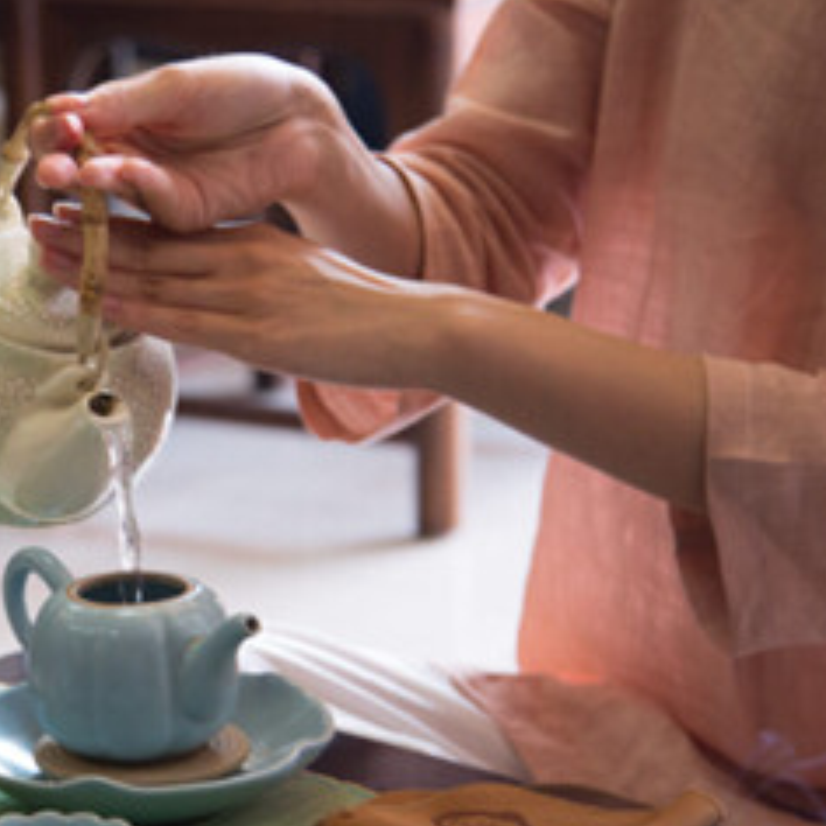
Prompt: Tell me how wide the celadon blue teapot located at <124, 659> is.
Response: 0.3 feet.

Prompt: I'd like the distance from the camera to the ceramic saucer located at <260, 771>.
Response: 5.1 feet.

